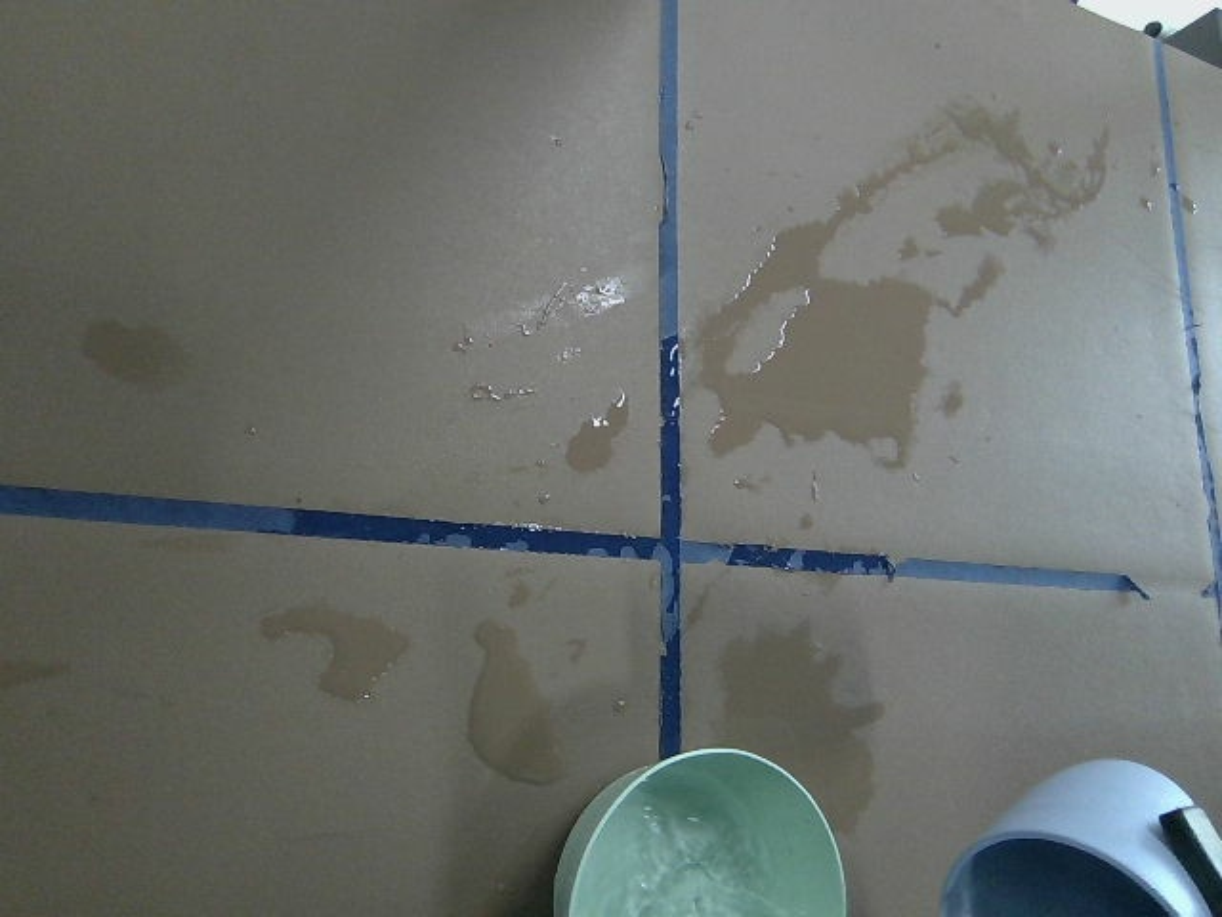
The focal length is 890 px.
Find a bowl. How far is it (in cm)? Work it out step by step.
Position in the image: (711, 831)
Endpoints: (571, 832), (831, 832)
Span in the image = 831 - 571 = 260 px
Actual span ~ 10.6 cm
Depth = focal length * actual span / span in the image = 890 * 10.6 / 260 = 36.3 cm
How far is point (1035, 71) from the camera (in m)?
0.573
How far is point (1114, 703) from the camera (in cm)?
49.9
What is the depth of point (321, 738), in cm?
32.8
